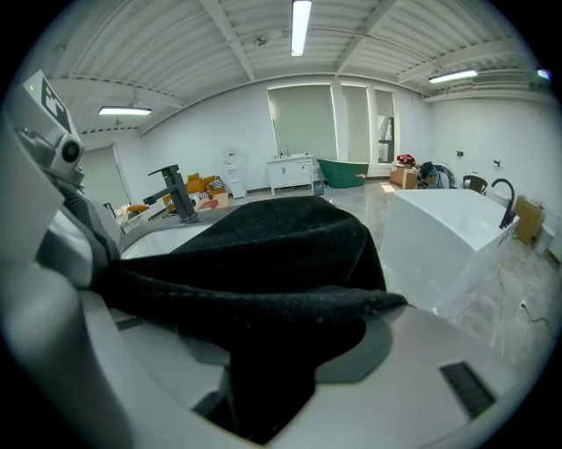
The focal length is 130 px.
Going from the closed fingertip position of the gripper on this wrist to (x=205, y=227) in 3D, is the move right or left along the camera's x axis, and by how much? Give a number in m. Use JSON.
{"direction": "left", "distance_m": 0.213}

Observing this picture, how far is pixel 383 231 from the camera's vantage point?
130.9 centimetres

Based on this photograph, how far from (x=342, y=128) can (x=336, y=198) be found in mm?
2037

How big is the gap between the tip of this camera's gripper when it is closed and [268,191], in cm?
342.7

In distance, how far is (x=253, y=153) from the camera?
10.236 ft

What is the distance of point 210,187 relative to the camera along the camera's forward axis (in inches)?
116.93

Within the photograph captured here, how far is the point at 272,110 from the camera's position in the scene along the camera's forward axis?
8.729ft

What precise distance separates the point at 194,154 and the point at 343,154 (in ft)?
13.23

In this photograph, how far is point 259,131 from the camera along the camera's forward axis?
287.7cm

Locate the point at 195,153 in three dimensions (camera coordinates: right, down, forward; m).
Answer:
(-2.339, -1.863, 3.047)

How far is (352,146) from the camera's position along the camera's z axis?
2958 millimetres

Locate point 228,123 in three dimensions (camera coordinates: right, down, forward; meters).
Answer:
(-1.287, -2.456, 2.734)

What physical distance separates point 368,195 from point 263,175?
2.53 meters

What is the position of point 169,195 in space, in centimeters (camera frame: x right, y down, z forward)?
(-329.0, -77.8, 319.9)

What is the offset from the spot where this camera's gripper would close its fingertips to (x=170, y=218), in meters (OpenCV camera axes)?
(-0.435, -0.063, 0.339)

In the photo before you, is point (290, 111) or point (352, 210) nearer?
point (352, 210)

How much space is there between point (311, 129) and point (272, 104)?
3.699ft

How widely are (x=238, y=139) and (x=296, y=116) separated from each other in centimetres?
155.1

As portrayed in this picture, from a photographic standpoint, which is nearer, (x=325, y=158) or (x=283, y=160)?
(x=283, y=160)

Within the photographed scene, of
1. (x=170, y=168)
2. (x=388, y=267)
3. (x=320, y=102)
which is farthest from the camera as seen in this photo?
(x=320, y=102)

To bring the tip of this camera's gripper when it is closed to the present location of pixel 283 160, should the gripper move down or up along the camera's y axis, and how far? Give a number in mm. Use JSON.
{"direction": "up", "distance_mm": 1382}

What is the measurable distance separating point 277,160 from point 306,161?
63.1cm

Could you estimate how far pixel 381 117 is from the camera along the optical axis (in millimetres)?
2571

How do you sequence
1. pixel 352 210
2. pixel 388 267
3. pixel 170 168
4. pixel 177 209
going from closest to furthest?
pixel 170 168, pixel 177 209, pixel 388 267, pixel 352 210

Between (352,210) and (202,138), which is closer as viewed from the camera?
(352,210)

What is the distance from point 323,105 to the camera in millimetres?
2547

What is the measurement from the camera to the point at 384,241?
1.00 m
